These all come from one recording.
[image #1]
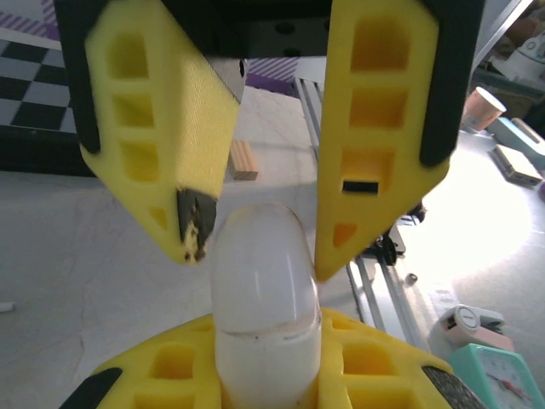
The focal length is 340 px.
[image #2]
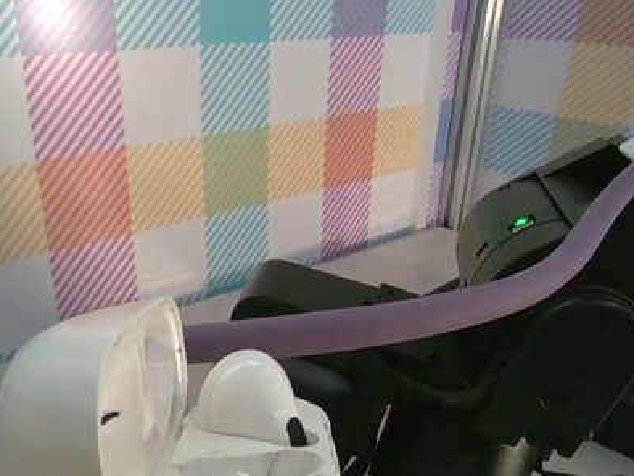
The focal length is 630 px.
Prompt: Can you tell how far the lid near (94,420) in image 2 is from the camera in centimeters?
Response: Its depth is about 5.4 centimeters.

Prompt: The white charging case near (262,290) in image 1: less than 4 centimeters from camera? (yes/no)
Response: No.

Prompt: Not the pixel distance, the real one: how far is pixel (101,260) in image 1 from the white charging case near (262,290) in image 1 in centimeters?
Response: That's roughly 27.0 centimeters.

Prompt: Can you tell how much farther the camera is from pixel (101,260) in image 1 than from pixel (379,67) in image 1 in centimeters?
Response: Close to 21.4 centimeters.

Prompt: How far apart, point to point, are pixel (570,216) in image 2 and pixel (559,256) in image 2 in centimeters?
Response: Straight line: 4.4 centimeters.

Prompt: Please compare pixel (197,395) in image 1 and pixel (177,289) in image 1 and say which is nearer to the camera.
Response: The nearer one is pixel (197,395) in image 1.

